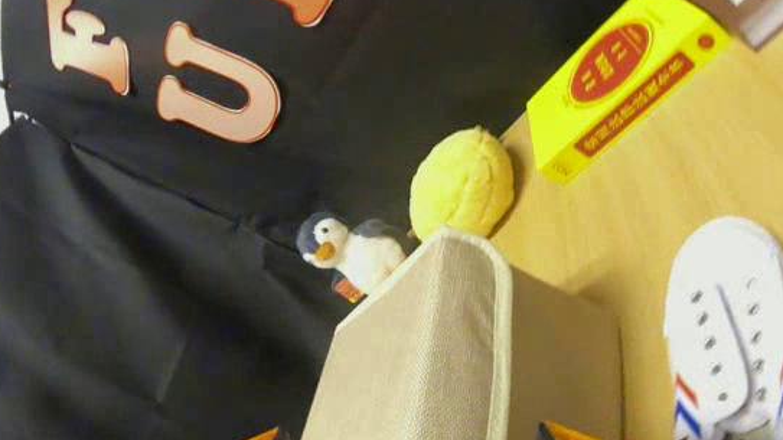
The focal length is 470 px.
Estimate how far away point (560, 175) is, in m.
0.426
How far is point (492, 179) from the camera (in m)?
0.481
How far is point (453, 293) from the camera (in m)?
0.221
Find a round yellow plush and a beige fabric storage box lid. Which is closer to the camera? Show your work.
Round yellow plush: at (467, 175), depth: about 48.2 cm
Beige fabric storage box lid: at (473, 355), depth: about 19.9 cm
Compare the depths: 19.9 < 48.2
Closer: beige fabric storage box lid
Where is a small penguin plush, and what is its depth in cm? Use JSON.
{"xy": [365, 250], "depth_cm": 67.8}
